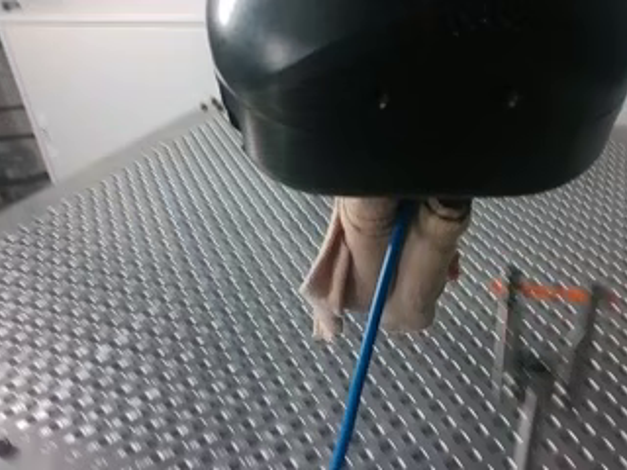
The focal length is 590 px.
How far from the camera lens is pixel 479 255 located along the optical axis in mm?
522

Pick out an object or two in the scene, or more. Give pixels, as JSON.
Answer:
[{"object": "blue cable", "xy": [375, 302]}]

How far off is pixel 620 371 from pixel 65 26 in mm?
1647

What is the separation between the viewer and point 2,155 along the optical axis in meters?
2.290

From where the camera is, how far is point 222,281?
52.7 centimetres

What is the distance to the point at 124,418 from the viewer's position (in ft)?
1.300

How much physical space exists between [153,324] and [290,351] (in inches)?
4.82

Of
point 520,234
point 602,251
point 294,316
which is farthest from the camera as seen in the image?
point 520,234

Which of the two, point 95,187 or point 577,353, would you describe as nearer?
point 577,353

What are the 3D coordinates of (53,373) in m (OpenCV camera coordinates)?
(-0.186, 0.100, 0.443)

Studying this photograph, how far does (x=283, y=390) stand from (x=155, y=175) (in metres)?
0.431

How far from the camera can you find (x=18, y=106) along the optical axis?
223.2cm

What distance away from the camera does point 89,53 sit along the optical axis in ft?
5.420

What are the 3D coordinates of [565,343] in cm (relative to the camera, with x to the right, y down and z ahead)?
(18.1, 7.8, 41.4)

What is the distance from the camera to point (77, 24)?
1617 mm

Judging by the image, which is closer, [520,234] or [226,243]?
[520,234]

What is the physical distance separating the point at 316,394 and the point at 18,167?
225.3 centimetres

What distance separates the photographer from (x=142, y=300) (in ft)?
1.683
